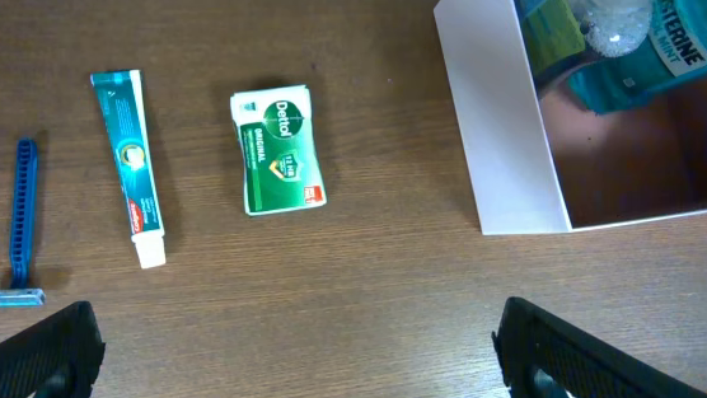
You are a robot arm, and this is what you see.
[request] To wedge a folded napkin into the gap between the green-and-white Dettol pack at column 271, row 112 and the teal bottle at column 616, row 85, which side of the green-and-white Dettol pack should it go against, from the camera's view: right or left?
[reply] right
[request] Should a stitched panorama frame go on the right or left edge to reveal more space on the side of the gripper opposite the teal bottle at column 616, row 85?
[reply] left
